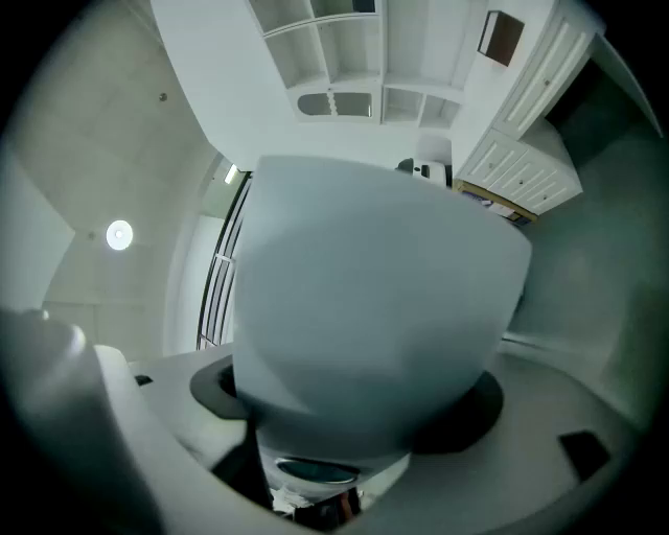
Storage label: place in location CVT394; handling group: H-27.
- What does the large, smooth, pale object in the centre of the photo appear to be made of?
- It appears to be made of plastic.
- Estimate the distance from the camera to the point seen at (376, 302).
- 0.05m
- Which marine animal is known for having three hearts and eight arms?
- The octopus
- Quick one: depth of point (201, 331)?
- 1.83m
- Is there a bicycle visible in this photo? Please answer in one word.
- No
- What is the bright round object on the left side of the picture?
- It is a ceiling light that is switched on.
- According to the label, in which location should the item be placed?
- The item should be placed in location CVT394.
